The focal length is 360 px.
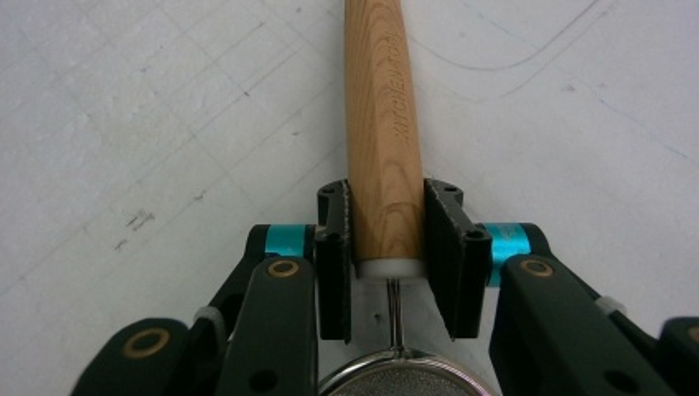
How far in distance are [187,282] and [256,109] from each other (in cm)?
6.3

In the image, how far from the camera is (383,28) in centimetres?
10.4

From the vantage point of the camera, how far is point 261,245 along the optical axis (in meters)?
0.077

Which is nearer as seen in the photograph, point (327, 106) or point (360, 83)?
point (360, 83)

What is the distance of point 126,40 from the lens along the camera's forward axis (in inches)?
5.57

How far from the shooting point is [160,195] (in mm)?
122

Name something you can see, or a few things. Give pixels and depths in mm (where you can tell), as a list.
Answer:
- round metal mesh strainer [399, 380]
- wooden handle [383, 124]: 91 mm

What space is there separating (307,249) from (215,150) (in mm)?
68

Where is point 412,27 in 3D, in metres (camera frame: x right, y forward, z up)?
(0.024, 0.133, 0.063)

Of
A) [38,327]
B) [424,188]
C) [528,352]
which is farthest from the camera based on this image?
[38,327]

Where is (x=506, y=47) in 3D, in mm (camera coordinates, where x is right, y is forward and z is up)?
(56, 127, 54)

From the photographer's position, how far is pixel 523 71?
4.88 inches

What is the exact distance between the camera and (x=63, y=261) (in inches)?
4.65

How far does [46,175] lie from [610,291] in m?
0.189

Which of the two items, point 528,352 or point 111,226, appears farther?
point 111,226

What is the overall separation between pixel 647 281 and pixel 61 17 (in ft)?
0.761

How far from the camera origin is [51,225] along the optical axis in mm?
122

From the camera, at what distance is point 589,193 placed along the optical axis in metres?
0.111
